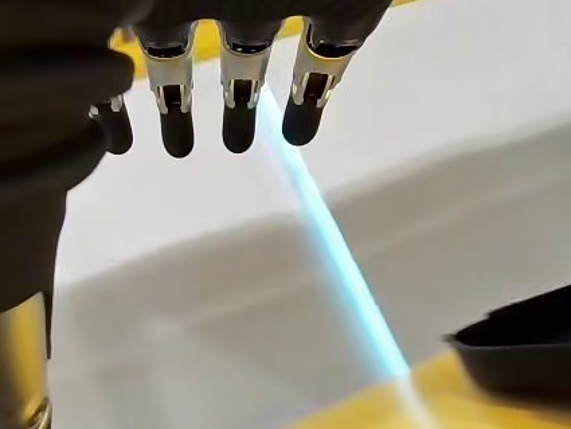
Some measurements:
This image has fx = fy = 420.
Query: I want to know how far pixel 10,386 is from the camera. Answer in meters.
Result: Approximately 0.10 m.
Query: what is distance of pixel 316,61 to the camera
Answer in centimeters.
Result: About 14 cm from the camera.
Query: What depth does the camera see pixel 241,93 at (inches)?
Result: 7 in, roughly.
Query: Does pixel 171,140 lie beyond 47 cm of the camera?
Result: no
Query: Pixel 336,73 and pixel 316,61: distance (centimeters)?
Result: Straight line: 1 cm.
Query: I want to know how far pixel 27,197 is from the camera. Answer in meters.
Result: The depth is 0.06 m.
